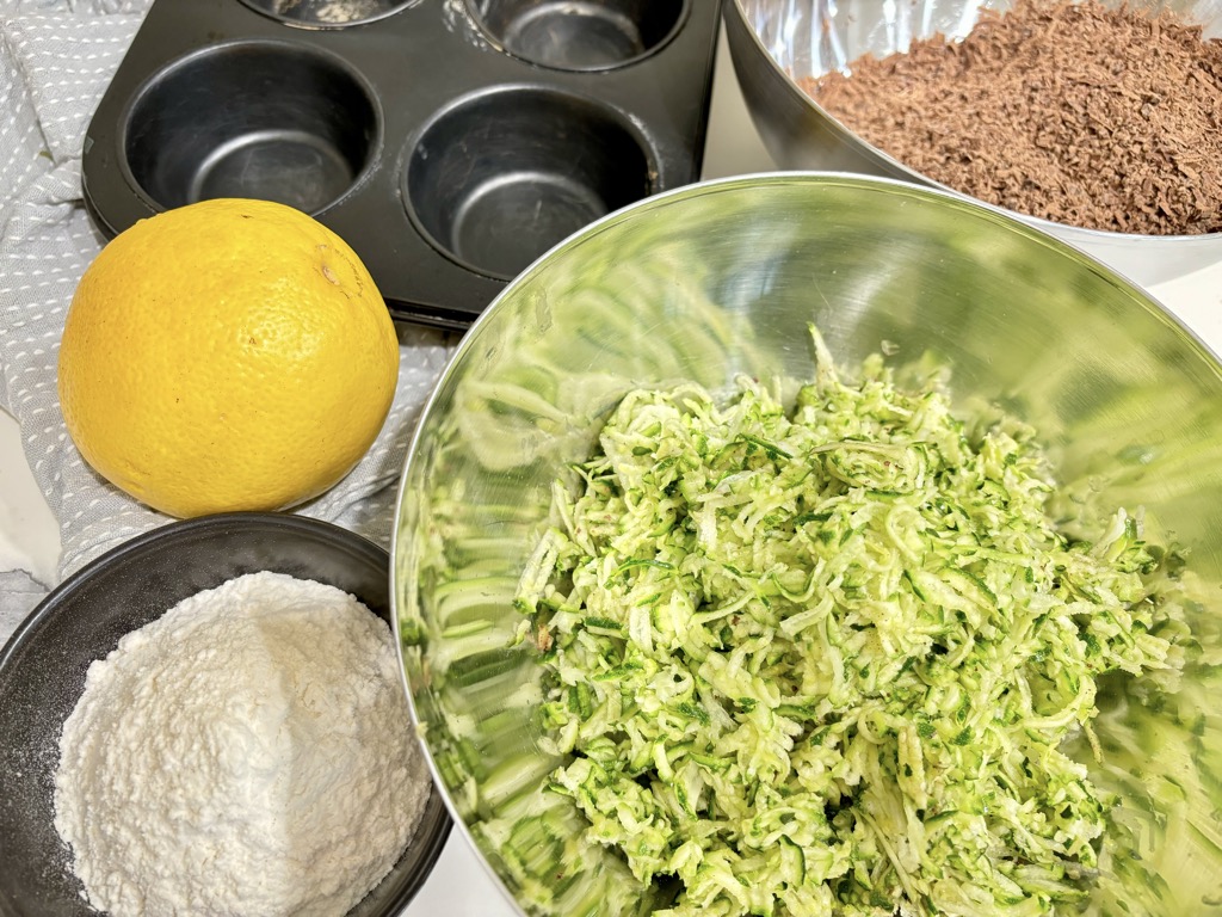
Question: Compare the lemon with the muffin tin cavity near (251, 128): which one is closer to the camera?
A) the muffin tin cavity
B) the lemon
Answer: B

Question: Say the depth of the surface at (1127, 333).
A) 120.0 cm
B) 253.9 cm
C) 56.7 cm
D) 26.8 cm
Answer: D

Question: please estimate depth for the surface at (1139, 167)
A) 11.7 cm
B) 53.3 cm
C) 32.2 cm
D) 19.4 cm
Answer: C

Question: Please compute the straight-line distance between the muffin tin cavity near (251, 128) and the lemon near (224, 358).
A) 110.2 cm
B) 14.3 cm
C) 28.2 cm
D) 55.8 cm
Answer: B

Question: So how far away from us is the surface at (170, 576) in this picture?
A) 28.2 cm
B) 10.2 cm
C) 46.8 cm
D) 17.0 cm
Answer: A

Question: how far away is the surface at (560, 509) from the camera in this shot
A) 55.4 cm
B) 111.0 cm
C) 27.7 cm
D) 222.2 cm
Answer: C

